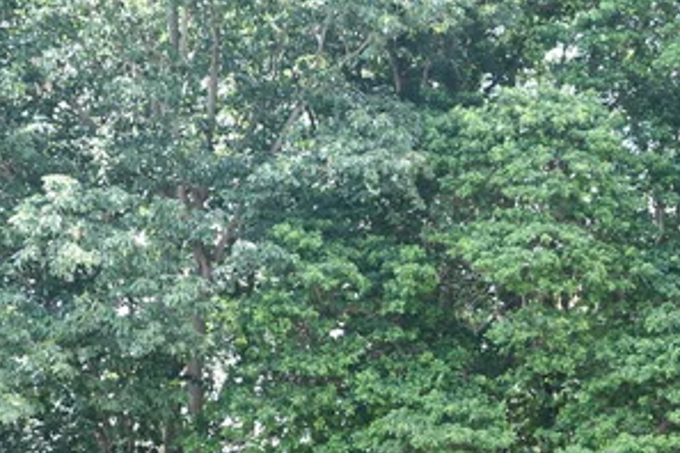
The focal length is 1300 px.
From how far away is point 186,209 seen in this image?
2289 centimetres

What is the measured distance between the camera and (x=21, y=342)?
68.2ft

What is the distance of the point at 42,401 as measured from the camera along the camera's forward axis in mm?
23650

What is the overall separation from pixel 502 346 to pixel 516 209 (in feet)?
8.76

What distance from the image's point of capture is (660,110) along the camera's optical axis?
992 inches

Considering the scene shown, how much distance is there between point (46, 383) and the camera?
875 inches

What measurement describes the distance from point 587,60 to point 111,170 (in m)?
9.24

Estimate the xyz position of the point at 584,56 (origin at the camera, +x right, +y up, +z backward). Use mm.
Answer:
(4746, 3315, -24892)

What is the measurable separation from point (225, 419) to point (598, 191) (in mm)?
7768

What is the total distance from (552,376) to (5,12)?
37.2 feet

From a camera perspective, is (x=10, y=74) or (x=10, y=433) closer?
(x=10, y=74)

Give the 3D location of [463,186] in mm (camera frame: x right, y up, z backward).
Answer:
(2146, 696, -22515)

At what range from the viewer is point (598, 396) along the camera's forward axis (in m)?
22.2

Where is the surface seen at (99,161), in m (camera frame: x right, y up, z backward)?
(-4.13, 1.13, -23.05)

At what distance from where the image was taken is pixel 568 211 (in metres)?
22.6

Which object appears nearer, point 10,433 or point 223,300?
point 223,300

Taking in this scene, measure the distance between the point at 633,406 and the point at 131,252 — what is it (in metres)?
8.87

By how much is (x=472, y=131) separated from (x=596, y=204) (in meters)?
2.52

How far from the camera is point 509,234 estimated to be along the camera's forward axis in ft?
71.7

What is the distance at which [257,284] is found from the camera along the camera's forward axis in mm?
23591

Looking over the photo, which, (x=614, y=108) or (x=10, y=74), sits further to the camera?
(x=614, y=108)
